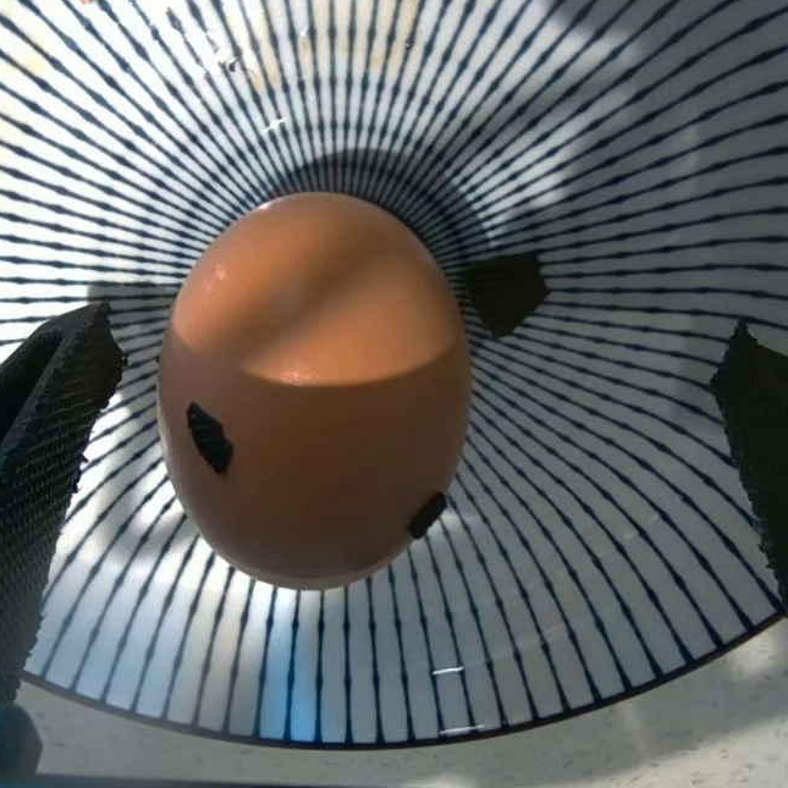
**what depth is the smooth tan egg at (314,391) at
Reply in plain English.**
The range from the camera to the smooth tan egg at (314,391) is 9.5 centimeters.

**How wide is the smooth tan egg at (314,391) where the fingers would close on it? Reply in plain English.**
Edge to edge, the smooth tan egg at (314,391) spans 4.1 centimeters.

